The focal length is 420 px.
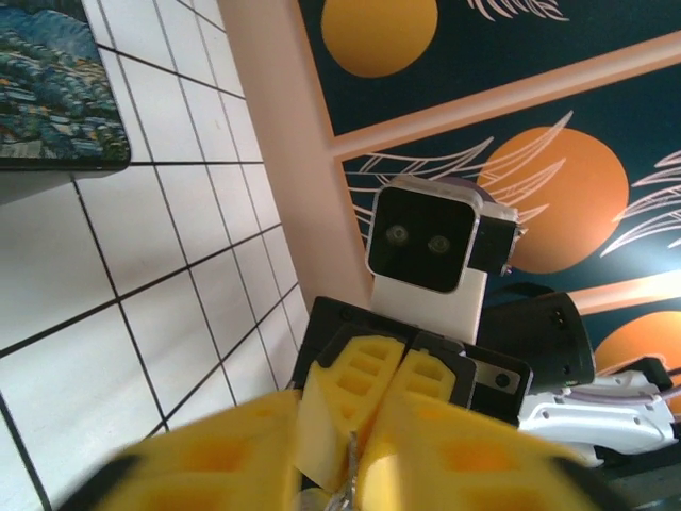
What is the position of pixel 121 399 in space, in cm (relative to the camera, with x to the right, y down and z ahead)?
(-14.9, 9.8, 28.8)

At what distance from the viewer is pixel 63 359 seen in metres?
0.25

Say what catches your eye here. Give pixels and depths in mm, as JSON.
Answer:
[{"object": "key", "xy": [352, 473], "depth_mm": 108}]

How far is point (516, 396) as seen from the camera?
18.1 cm

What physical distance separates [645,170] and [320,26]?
1.822 ft

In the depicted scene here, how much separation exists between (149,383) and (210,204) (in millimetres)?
217

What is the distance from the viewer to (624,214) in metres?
0.67

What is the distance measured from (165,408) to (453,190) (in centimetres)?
27.8

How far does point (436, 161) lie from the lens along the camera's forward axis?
0.69 m

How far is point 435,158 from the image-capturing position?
68.6cm

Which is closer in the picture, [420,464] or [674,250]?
[420,464]

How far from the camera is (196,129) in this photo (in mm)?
478

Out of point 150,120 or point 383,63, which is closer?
point 150,120

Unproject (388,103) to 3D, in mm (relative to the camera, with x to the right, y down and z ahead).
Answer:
(81, -249, 678)

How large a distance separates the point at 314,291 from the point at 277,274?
0.14 m

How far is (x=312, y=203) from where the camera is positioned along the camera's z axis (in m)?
0.72

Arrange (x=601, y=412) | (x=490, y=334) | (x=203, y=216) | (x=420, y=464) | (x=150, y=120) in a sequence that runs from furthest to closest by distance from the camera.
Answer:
(x=203, y=216), (x=150, y=120), (x=601, y=412), (x=490, y=334), (x=420, y=464)

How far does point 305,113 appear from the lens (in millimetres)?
691
